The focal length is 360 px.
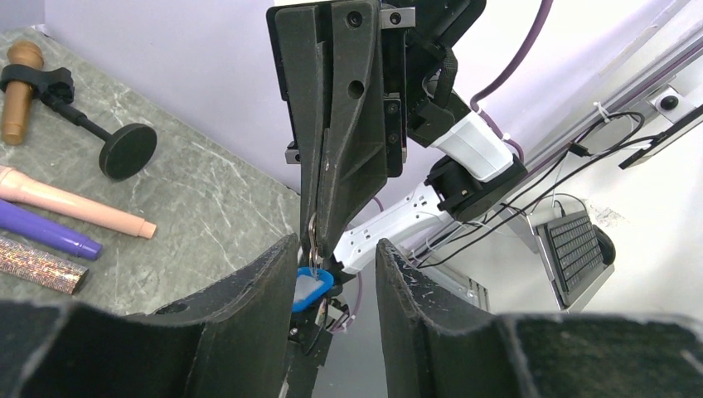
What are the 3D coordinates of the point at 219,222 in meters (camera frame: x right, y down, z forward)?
(-0.256, 0.042, 0.698)

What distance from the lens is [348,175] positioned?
18.2 centimetres

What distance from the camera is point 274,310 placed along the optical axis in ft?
0.334

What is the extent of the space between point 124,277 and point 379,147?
1.682 ft

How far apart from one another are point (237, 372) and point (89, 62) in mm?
936

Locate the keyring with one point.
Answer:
(311, 287)

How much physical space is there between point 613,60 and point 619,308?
93.2 centimetres

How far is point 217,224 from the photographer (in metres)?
0.692

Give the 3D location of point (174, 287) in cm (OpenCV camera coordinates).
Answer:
(-28.3, 13.8, 57.2)

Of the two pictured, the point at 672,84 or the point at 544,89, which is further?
the point at 544,89

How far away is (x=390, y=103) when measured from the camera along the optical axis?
7.93 inches

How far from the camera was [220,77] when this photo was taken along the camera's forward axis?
77.0 centimetres

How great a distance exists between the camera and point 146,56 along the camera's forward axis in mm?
770

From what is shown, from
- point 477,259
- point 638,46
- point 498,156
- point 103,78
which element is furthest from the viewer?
point 477,259

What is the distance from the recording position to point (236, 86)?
2.547 ft

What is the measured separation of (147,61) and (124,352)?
35.64 inches

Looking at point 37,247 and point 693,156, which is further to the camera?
point 693,156

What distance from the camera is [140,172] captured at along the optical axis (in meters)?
0.666
